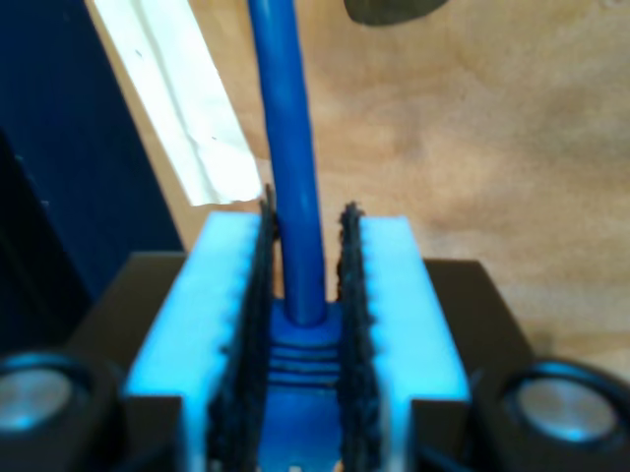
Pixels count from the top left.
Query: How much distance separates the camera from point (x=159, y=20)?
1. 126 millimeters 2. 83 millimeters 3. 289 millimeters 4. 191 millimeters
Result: 3
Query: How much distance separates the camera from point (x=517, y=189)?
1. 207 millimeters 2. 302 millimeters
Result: 2
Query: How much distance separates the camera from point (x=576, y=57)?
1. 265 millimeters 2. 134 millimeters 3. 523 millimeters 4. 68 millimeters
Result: 1
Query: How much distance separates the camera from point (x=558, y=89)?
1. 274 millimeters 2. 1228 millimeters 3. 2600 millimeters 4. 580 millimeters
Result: 1
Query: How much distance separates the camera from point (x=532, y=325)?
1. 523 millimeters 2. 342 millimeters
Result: 2
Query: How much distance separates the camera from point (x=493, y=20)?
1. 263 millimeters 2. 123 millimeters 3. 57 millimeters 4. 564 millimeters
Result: 1
